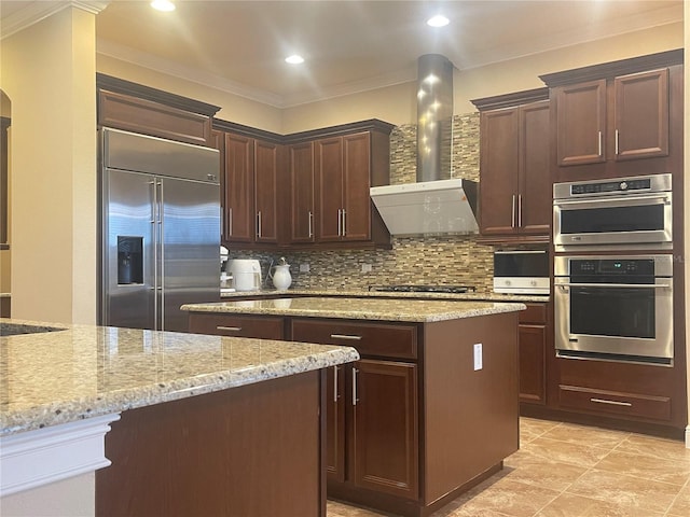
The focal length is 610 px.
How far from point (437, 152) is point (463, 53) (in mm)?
862

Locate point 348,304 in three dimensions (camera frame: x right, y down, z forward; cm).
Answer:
(2, 24, 326)

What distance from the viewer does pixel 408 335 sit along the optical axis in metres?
2.63

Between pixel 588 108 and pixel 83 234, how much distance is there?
11.5 feet

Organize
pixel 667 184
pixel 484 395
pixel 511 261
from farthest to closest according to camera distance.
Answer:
pixel 511 261 → pixel 667 184 → pixel 484 395

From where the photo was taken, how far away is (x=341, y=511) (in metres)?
2.76

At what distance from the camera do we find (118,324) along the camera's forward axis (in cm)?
419

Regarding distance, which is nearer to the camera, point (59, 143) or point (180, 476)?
point (180, 476)

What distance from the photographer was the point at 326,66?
5.57 metres

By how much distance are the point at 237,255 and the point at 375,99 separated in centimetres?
207

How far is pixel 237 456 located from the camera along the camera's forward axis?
122 centimetres

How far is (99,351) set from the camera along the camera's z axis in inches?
54.2

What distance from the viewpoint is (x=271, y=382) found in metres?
1.30

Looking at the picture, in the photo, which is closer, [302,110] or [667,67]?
[667,67]

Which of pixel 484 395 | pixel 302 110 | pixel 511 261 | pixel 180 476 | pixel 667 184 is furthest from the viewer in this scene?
pixel 302 110

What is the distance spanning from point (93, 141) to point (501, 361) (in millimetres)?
2964

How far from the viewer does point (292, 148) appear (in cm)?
616

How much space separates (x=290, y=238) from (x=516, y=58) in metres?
2.67

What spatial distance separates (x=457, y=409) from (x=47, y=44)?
358cm

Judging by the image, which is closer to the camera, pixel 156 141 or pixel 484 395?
pixel 484 395

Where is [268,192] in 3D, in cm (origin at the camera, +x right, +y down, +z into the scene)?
(-75, -65, 606)

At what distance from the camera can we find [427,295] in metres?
4.79

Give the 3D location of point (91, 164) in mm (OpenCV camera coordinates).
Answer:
(-1690, -628, 4090)
